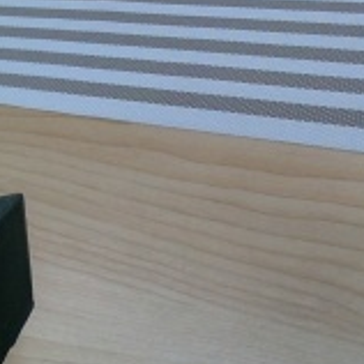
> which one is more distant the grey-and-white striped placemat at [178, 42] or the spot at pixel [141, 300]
grey-and-white striped placemat at [178, 42]
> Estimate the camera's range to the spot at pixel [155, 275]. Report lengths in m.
0.189
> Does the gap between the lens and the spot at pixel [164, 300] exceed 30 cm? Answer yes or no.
no
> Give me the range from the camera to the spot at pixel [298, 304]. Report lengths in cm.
17.3
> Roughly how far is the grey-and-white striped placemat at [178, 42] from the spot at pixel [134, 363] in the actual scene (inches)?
7.2
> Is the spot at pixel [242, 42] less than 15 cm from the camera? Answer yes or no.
no
